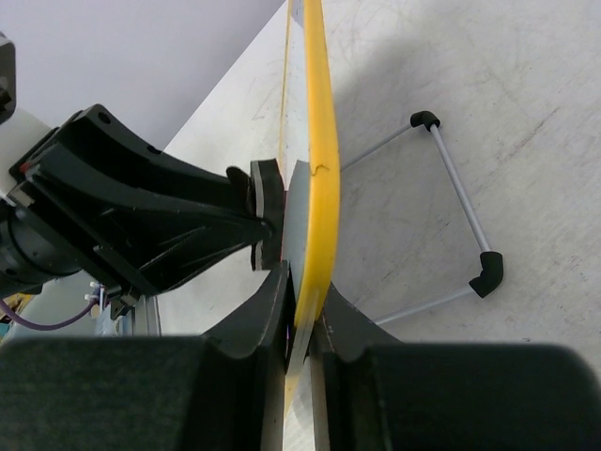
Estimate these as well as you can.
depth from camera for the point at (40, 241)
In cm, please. 20.8 centimetres
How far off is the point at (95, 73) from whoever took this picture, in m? 0.668 metres
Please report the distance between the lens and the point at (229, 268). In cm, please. 38.3 centimetres
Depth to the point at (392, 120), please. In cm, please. 32.0 centimetres
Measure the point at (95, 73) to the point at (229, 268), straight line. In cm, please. 53.1 centimetres
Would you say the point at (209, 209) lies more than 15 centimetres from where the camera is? yes
